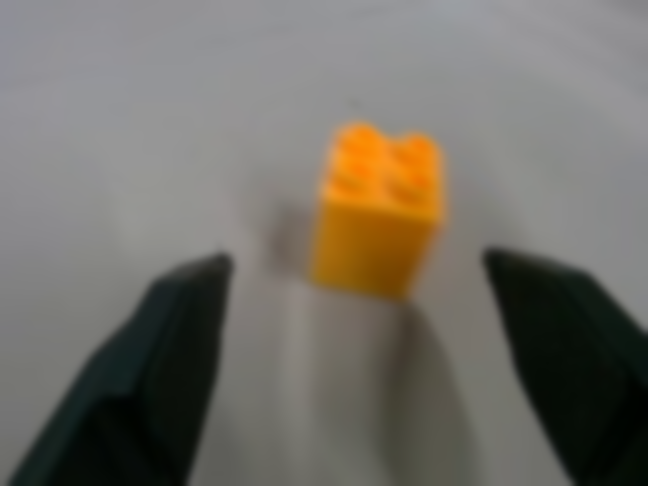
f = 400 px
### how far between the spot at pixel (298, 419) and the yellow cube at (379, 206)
60mm

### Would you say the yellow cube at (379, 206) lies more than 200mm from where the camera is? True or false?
false

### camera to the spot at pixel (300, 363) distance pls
113mm

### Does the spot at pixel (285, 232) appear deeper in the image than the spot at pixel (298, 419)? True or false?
true

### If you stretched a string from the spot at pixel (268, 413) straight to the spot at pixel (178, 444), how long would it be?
39mm

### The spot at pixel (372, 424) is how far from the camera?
103mm

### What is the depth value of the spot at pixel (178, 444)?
65mm

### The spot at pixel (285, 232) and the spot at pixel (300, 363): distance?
51mm

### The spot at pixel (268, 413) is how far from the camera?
102mm

